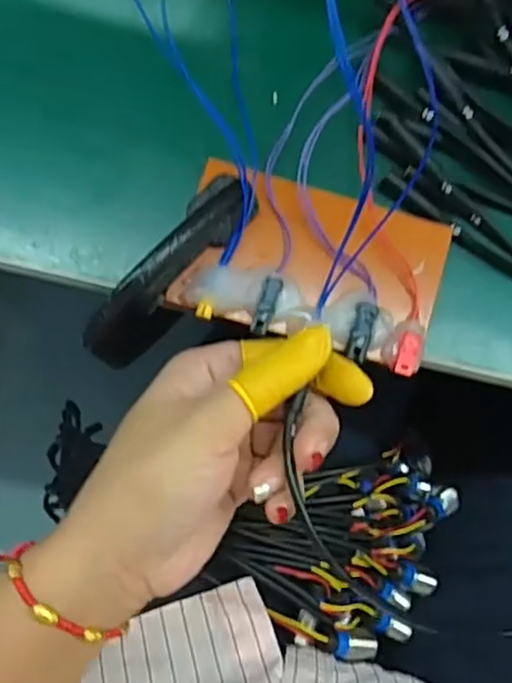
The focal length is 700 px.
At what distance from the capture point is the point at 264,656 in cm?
38.7

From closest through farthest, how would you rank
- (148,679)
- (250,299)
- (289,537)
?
(250,299), (148,679), (289,537)

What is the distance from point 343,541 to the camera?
1.434ft

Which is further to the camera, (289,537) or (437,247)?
(289,537)

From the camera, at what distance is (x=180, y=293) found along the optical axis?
0.31 metres

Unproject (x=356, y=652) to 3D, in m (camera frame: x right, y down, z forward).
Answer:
(0.062, 0.192, 0.426)

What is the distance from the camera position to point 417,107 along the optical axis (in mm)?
339

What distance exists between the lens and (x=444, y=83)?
0.34 metres

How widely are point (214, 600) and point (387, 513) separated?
131 mm

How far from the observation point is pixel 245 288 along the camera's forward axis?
12.32 inches

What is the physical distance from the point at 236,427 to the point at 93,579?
81 millimetres

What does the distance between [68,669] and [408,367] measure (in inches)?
7.57

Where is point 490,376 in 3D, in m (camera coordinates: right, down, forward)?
(0.111, 0.017, 0.332)

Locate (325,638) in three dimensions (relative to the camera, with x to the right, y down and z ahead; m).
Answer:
(0.042, 0.178, 0.414)

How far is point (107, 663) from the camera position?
1.253 ft

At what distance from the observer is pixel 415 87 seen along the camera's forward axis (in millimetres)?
344

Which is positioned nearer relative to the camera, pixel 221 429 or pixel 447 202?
pixel 221 429

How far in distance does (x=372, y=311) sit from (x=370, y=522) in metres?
0.19

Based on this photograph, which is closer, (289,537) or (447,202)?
(447,202)

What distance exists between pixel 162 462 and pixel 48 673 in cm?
10.5

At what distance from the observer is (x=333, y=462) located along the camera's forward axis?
0.46 metres

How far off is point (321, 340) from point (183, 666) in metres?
0.21

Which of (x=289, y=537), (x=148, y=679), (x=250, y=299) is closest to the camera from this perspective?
(x=250, y=299)
